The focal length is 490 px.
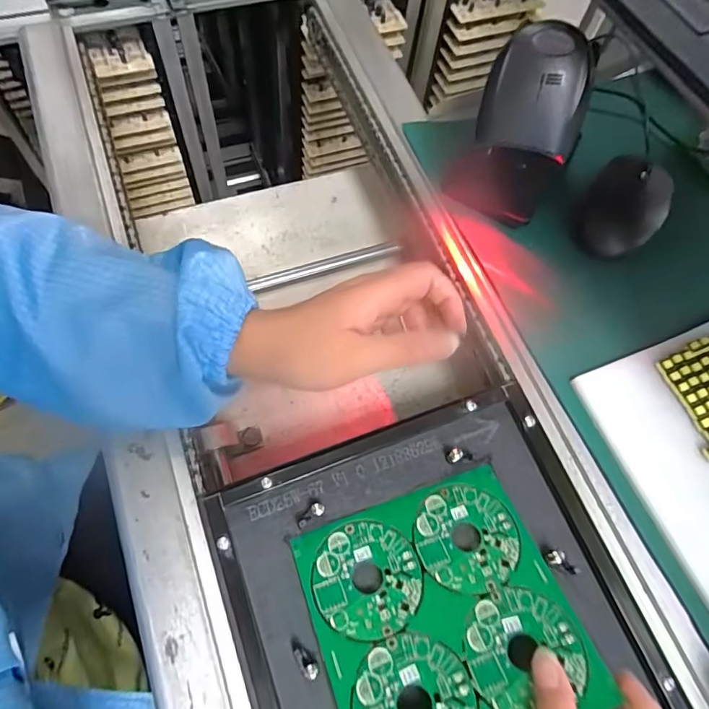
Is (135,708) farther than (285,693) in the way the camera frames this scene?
Yes

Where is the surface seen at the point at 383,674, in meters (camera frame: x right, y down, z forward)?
(0.016, 0.179, 0.274)

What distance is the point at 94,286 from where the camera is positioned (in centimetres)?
29.5

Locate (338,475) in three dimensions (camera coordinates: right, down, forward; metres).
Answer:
(-0.011, 0.082, 0.334)

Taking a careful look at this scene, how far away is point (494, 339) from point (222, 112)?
1.181 m

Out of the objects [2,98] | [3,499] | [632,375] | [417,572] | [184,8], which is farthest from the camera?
[2,98]

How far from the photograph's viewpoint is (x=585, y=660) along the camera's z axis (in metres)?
0.277

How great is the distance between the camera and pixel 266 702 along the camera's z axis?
28.1 centimetres

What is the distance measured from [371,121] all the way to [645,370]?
1.083 ft

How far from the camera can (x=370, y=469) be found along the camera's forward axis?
0.337 meters

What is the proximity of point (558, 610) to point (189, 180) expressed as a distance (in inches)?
28.68

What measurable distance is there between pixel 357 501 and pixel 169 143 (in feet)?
1.941

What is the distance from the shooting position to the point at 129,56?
22.78 inches

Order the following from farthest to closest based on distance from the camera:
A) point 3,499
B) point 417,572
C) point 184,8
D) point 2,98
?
point 2,98 → point 184,8 → point 3,499 → point 417,572

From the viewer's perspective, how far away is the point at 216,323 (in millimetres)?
284

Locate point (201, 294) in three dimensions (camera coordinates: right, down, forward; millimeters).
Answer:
(-88, -35, 282)

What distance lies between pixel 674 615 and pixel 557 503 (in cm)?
9.3

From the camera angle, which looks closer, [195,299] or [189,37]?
[195,299]

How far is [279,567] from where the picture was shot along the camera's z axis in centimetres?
30.8

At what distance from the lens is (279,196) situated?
0.547m

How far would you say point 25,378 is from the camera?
308 mm

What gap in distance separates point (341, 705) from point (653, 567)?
21.7cm

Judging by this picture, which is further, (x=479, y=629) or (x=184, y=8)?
(x=184, y=8)
